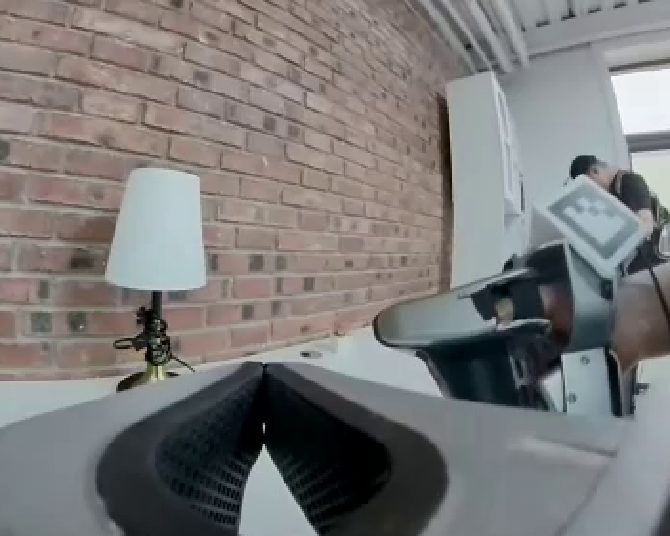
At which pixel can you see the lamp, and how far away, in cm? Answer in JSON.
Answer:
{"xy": [157, 243], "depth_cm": 33.9}

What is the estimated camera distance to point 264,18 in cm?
58.9

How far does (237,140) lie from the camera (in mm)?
587

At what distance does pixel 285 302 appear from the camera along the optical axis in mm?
755

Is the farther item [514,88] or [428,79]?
[514,88]

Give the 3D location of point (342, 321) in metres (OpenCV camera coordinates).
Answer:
(0.027, 0.173, 0.952)

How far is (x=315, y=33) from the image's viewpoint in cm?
73.9

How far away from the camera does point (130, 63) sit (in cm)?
37.4

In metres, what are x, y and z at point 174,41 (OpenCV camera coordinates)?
(-0.318, -0.481, 0.429)

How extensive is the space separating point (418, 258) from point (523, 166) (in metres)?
1.539

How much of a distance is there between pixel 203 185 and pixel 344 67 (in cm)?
68.0

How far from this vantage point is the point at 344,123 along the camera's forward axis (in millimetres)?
870

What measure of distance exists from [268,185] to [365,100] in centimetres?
56.7

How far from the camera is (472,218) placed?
1.410 metres

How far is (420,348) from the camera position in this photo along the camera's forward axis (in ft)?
0.592

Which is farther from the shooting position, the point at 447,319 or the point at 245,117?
the point at 245,117

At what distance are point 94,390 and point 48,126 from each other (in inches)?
18.65

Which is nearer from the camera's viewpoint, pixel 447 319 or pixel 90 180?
pixel 447 319
